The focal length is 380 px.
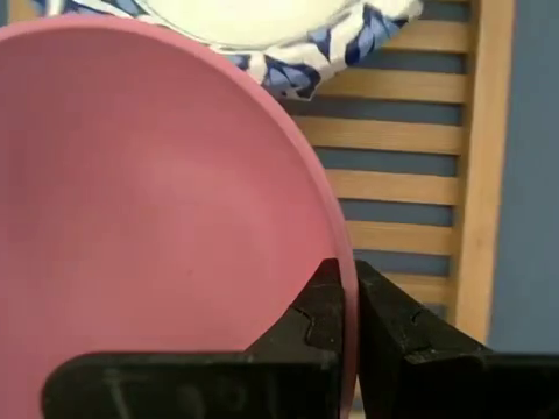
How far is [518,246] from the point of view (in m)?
0.194

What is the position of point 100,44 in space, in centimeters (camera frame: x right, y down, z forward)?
(-4.7, -4.4, 10.4)

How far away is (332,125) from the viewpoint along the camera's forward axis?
0.200 m

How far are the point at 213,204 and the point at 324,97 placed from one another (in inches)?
3.96

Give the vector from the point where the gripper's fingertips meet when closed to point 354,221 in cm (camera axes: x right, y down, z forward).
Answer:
(2.2, -1.2, 9.2)

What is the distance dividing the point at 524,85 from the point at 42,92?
0.219 meters

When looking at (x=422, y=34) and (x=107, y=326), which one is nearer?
(x=107, y=326)

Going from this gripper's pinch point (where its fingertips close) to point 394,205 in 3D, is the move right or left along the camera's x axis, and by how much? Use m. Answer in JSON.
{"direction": "right", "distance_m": 0.043}

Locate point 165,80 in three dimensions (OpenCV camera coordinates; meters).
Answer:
(-0.033, -0.037, 0.112)

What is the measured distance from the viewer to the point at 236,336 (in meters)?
0.134

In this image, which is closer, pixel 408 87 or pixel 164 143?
pixel 164 143

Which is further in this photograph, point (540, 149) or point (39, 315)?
point (540, 149)

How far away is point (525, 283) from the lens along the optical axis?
7.63 inches

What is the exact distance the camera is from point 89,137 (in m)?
0.129

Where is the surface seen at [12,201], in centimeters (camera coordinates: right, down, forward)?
(-9.0, -0.3, 13.3)

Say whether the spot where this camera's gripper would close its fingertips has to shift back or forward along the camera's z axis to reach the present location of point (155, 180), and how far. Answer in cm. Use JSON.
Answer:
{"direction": "forward", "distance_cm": 2.8}

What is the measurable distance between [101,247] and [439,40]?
187mm

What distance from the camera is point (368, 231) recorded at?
0.199 m

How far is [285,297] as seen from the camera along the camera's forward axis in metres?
0.125

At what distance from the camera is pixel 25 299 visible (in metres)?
0.139

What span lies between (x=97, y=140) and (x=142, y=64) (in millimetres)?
35

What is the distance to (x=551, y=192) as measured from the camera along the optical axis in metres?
0.192

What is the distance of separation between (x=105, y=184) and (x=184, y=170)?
0.029 m

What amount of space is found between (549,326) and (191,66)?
21.7 centimetres

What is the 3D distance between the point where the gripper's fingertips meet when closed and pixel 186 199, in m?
0.062
